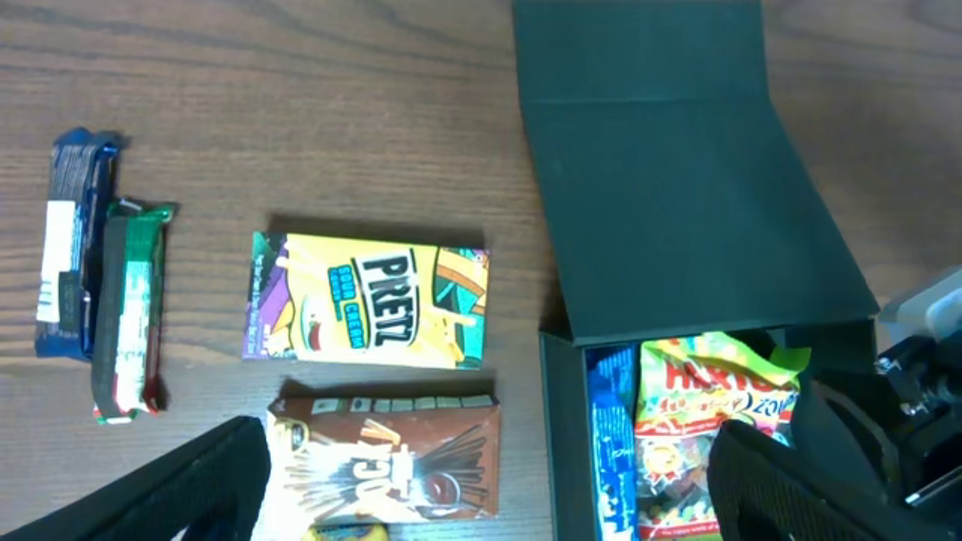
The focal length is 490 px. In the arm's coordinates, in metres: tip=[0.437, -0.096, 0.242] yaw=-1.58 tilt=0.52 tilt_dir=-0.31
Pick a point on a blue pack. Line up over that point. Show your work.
Blue pack: pixel (84, 151)
Spot straight below the gripper: (426, 337)
Error right in the image: about -0.209 m
Error up in the image: about 0.113 m
Image right, in the arm's axes = (cos(yaw), sin(yaw)) = (cos(-1.58), sin(-1.58)) = (-0.009, -1.000)
Image up, in the arm's axes = (-sin(yaw), cos(yaw)) = (1.000, -0.009)
Move = error right * image right + error up * image up = -0.209 * (-0.009, -1.000) + 0.113 * (1.000, -0.009) = (0.115, 0.208) m
Target = tip + move = (0.437, -0.096) + (0.115, 0.208) = (0.552, 0.112) m
Distance to move = sqrt(0.115^2 + 0.208^2) = 0.238 m
Lined up before moving (within 0.02 m)? 0.238 >= 0.02, so no
